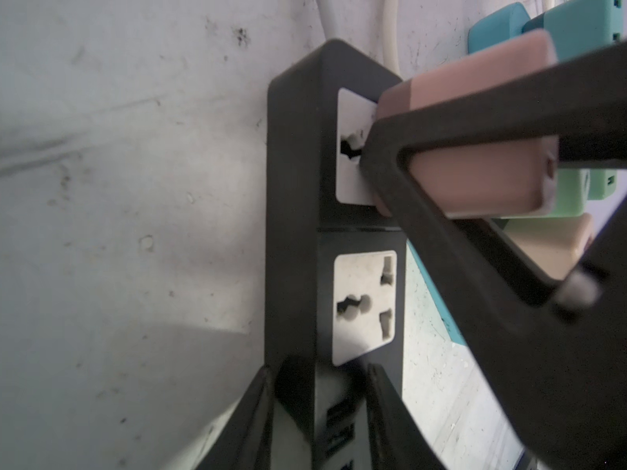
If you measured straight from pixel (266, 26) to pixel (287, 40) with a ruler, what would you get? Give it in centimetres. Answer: 0.9 cm.
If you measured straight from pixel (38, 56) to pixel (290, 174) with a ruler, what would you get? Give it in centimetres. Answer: 6.6 cm.
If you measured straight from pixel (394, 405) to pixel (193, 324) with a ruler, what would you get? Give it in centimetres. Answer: 6.6 cm.
